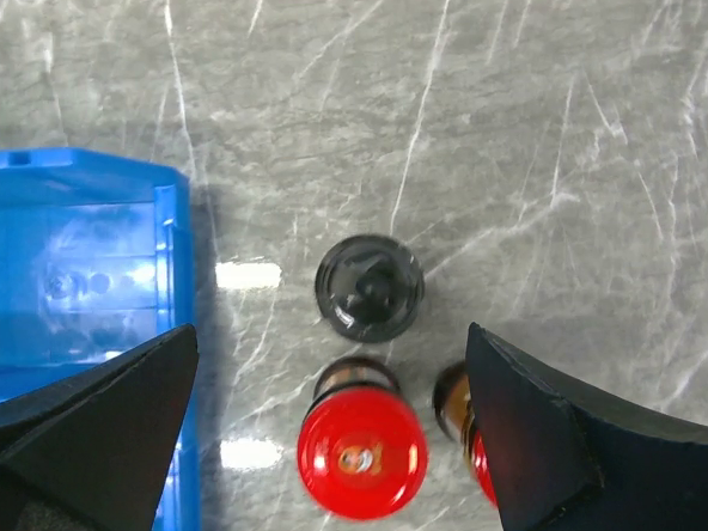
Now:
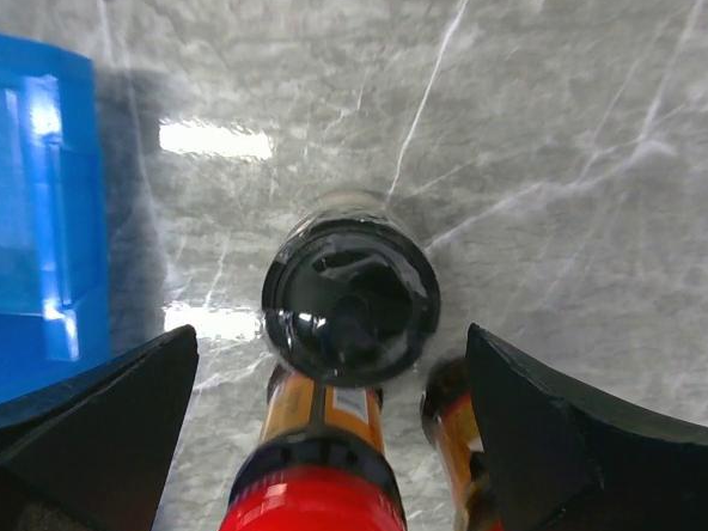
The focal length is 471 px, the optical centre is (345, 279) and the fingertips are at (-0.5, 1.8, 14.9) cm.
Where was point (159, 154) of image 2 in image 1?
[226, 237]
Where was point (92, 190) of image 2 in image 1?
[188, 258]
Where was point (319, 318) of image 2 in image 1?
[351, 294]
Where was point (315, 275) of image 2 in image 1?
[346, 268]
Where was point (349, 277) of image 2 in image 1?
[367, 267]
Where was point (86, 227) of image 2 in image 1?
[185, 282]
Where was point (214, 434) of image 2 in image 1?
[272, 452]
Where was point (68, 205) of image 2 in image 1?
[175, 269]
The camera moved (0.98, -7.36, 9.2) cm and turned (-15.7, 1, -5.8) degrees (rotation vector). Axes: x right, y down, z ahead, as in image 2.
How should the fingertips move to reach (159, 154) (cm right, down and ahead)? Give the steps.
In image 1: (226, 237)
Lens distortion: small
With the camera's turn undone = (226, 237) rotated by (15.7, -1, 5.8) degrees = (221, 86)
Shift in y = 86 - 154 = -68 px
Pixels from centre = 86 - 279 = -193 px
Depth = (focal length * move down - pixels from centre * move ahead) / shift = (471 * (-7.36) - (-193) * 9.2) / (-68) = (-3466.56 - (-1775.6)) / (-68) = -1690.96 / (-68) = 24.9 cm
Right of the camera = (x - centre x) * depth / focal length = (159 - 345) * 24.9 / 471 = -9.8 cm
Down from the camera = (y - centre y) * depth / focal length = (154 - 279) * 24.9 / 471 = -6.6 cm
From the fingertips = (right, down, depth) - fingertips = (-9.8, -6.6, 24.9) - (-0.5, 1.8, 14.9) = (-9.3, -8.4, 10.0) cm
If I closed now, would that point be between the fingertips? no
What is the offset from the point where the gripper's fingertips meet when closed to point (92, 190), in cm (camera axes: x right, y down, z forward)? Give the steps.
In image 1: (188, 258)
Lens distortion: small
With the camera's turn undone = (188, 258) rotated by (15.7, -1, 5.8) degrees = (179, 106)
Shift in x = 179 - 92 = 87 px
Pixels from centre = 179 - 345 = -166 px
Depth = (focal length * move right - pixels from centre * move ahead) / shift = (471 * 0.98 - (-166) * 9.2) / 87 = (461.58 - (-1527.2)) / 87 = 1988.78 / 87 = 22.9 cm
Right of the camera = (x - centre x) * depth / focal length = (92 - 345) * 22.9 / 471 = -12.3 cm
Down from the camera = (y - centre y) * depth / focal length = (190 - 279) * 22.9 / 471 = -4.3 cm
From the fingertips = (right, down, depth) - fingertips = (-12.3, -4.3, 22.9) - (-0.5, 1.8, 14.9) = (-11.8, -6.1, 8.0) cm
If I closed now, would that point be between the fingertips? no
